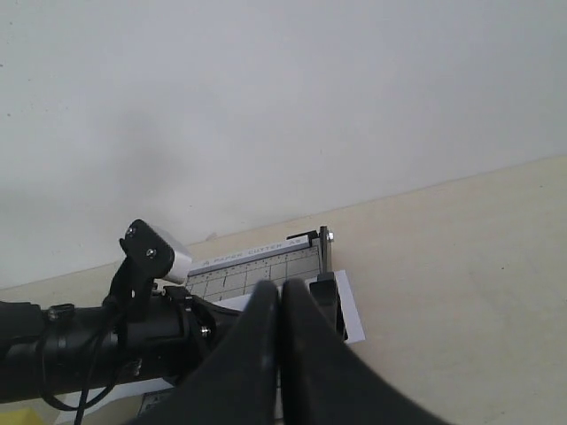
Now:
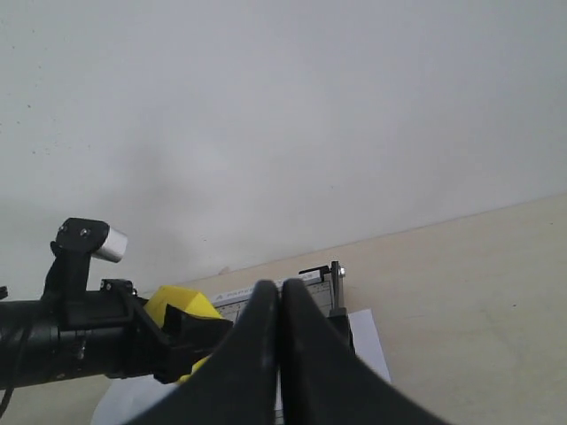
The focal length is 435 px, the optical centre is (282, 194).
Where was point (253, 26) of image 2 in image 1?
out of view
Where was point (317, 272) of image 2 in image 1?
[305, 237]
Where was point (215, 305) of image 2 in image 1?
[202, 270]
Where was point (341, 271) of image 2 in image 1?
[330, 236]
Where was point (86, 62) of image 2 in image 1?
[59, 17]
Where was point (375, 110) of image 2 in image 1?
[365, 69]
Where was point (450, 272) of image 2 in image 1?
[438, 235]
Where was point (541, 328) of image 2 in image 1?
[529, 290]
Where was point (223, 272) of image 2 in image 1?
[210, 238]
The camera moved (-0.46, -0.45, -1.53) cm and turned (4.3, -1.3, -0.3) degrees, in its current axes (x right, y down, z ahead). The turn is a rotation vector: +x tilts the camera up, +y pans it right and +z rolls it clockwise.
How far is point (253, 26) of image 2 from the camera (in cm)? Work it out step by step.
Same point in image 1: out of view, so can't triangulate
Depth by eye ≈ 57.8 cm
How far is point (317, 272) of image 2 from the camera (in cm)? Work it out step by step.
Same point in image 1: (305, 237)
Lens distortion: small
Without the rotation = (305, 237) rotated by (-4.3, 1.3, 0.3) degrees = (315, 271)
Parallax in x = 315 − 317 = -2 px, too small to triangulate
Depth by eye ≈ 56.1 cm
